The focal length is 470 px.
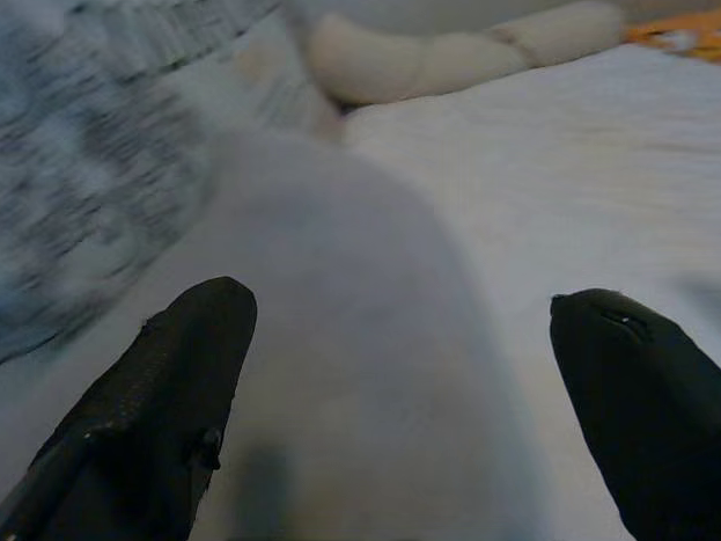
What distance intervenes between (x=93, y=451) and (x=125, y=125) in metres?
0.33

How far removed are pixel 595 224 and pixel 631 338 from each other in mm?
504

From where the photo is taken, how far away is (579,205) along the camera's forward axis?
566mm

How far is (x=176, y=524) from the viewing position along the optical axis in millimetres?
69

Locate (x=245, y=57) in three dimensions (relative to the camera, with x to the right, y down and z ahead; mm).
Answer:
(-156, -290, 650)

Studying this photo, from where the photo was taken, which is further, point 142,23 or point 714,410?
point 142,23

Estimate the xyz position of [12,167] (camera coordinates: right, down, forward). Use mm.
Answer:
(-178, -53, 245)

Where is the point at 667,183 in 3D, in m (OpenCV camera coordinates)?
(0.368, -0.104, 0.567)

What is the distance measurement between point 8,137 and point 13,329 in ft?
0.34

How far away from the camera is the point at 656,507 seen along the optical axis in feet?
0.22

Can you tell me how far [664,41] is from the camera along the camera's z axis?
995mm

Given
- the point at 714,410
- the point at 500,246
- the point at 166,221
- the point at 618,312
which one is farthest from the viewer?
the point at 500,246

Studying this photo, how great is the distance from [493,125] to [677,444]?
2.803ft

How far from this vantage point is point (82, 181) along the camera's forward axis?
0.28 meters

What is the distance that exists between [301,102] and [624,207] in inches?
21.52

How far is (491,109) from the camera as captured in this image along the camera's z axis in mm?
909

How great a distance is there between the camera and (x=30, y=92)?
0.896ft

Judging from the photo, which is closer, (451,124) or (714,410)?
(714,410)

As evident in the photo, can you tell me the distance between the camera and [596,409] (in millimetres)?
83

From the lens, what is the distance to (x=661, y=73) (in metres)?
0.87

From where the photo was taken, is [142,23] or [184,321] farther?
[142,23]

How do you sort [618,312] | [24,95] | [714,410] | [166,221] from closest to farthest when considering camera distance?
1. [714,410]
2. [618,312]
3. [24,95]
4. [166,221]

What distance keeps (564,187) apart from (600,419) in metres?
0.59
